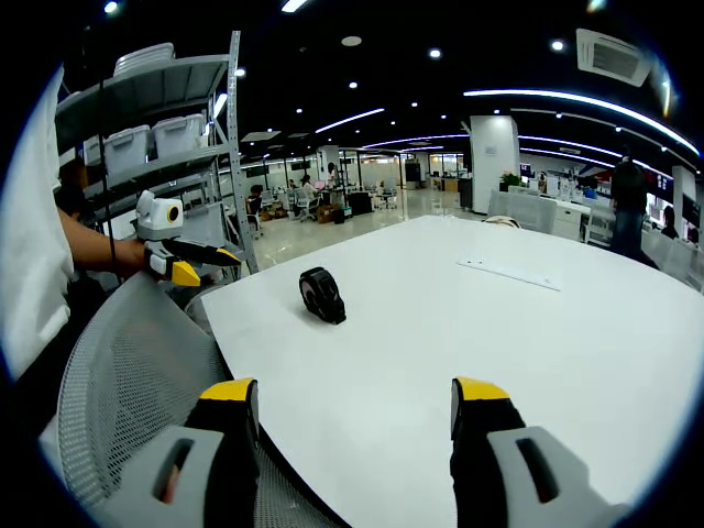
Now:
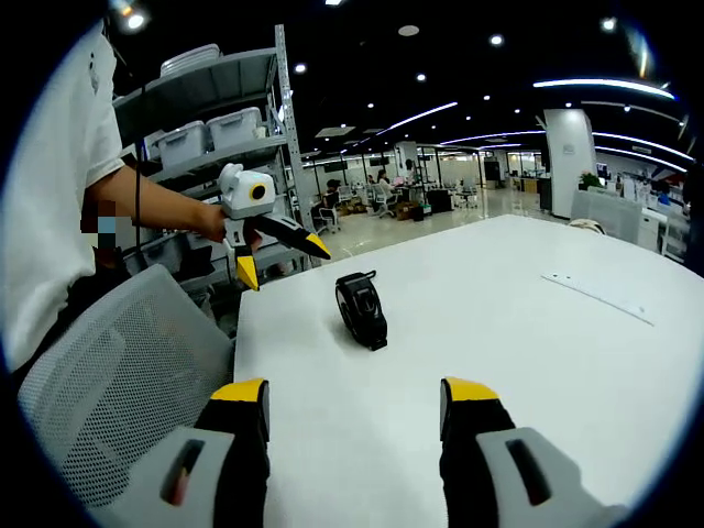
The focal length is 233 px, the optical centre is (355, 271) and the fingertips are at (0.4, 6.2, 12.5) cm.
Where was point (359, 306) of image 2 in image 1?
[324, 291]
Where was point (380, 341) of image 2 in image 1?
[341, 316]
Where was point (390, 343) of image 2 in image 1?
[348, 318]
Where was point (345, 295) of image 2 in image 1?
[312, 284]
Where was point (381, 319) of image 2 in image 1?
[339, 300]
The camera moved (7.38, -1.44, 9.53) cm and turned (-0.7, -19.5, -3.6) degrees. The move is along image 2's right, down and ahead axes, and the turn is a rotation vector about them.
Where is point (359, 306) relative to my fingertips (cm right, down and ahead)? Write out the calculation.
Match in image 1: (324, 291)
Lens distortion: small
Corrected for the turn = (324, 291) rotated by (0.7, 19.5, 3.6) degrees = (403, 289)
Parallax in x = 403 - 359 = 44 px
Pixels from centre = 403 - 355 = 48 px
Depth = (focal length * move right - pixels from centre * move ahead) / parallax = (233 * 7.38 - 48 * 9.53) / 44 = (1719.54 - 457.44) / 44 = 1262.1 / 44 = 28.7 cm
Right of the camera = (x - centre x) * depth / focal length = (359 - 355) * 28.7 / 233 = 0.5 cm
Down from the camera = (y - centre y) * depth / focal length = (306 - 271) * 28.7 / 233 = 4.3 cm
From the fingertips = (right, down, depth) - fingertips = (0.5, 4.3, 28.7) - (0.4, 6.2, 12.5) = (0.1, -1.9, 16.2) cm
If I closed now, would that point be between the fingertips? no
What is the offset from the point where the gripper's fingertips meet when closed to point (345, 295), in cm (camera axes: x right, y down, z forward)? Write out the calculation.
Match in image 1: (312, 284)
Lens distortion: small
Corrected for the turn = (312, 284) rotated by (0.7, 19.5, 3.6) degrees = (391, 281)
Parallax in x = 391 - 345 = 46 px
Pixels from centre = 391 - 355 = 36 px
Depth = (focal length * move right - pixels from centre * move ahead) / parallax = (233 * 7.38 - 36 * 9.53) / 46 = (1719.54 - 343.08) / 46 = 1376.46 / 46 = 29.9 cm
Right of the camera = (x - centre x) * depth / focal length = (345 - 355) * 29.9 / 233 = -1.3 cm
Down from the camera = (y - centre y) * depth / focal length = (295 - 271) * 29.9 / 233 = 3.1 cm
From the fingertips = (right, down, depth) - fingertips = (-1.3, 3.1, 29.9) - (0.4, 6.2, 12.5) = (-1.7, -3.1, 17.4) cm
If I closed now, would that point be between the fingertips? no
